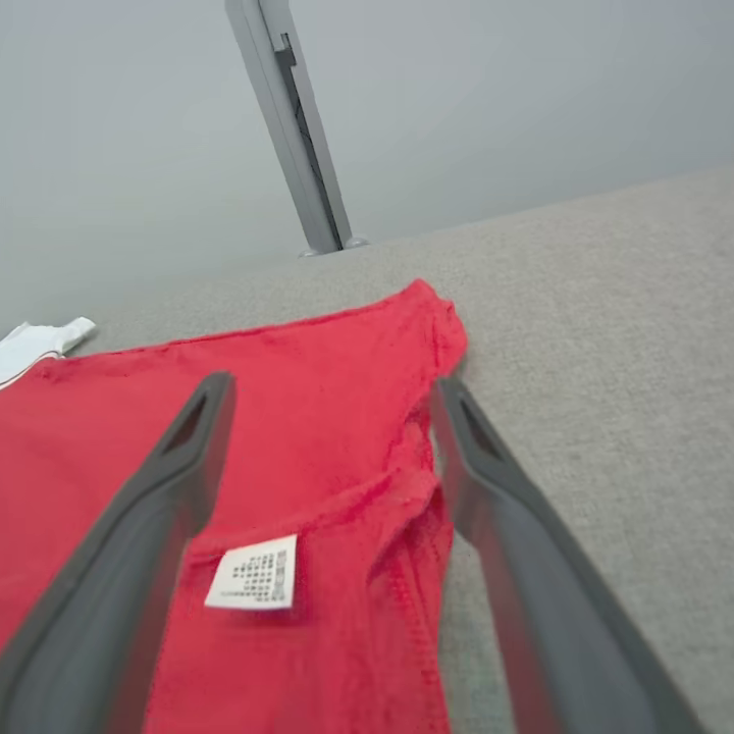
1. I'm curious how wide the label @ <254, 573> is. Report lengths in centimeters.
About 2.6 centimeters.
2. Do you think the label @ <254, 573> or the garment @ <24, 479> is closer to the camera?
The label.
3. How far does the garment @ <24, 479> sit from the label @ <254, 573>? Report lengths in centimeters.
About 17.1 centimeters.
